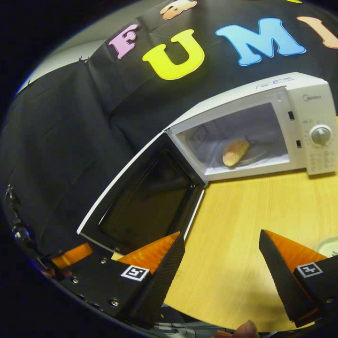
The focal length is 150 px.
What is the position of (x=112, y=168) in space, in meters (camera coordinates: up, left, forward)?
(0.008, 0.414, 1.043)

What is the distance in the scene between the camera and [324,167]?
0.189 meters

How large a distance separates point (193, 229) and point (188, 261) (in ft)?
0.314

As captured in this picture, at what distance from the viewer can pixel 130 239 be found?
0.883 ft

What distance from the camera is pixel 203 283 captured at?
0.213 metres

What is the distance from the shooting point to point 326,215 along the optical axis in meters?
0.147

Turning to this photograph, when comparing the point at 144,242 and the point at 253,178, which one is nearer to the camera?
the point at 144,242

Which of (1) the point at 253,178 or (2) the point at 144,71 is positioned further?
(2) the point at 144,71

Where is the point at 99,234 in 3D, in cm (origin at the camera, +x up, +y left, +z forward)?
(-12.7, 13.9, 23.4)

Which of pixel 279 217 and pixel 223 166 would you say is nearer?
pixel 279 217

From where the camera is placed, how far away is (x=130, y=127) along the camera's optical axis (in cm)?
93.3

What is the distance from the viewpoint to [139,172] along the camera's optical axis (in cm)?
32.2

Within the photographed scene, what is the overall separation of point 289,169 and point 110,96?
104.3cm

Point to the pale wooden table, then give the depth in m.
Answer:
[316,201], 0.182 m

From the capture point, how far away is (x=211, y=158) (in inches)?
19.06

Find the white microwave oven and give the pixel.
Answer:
(312, 126)

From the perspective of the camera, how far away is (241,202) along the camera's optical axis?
0.325 meters

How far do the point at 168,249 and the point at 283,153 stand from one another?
0.365m

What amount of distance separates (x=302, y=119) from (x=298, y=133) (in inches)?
2.01
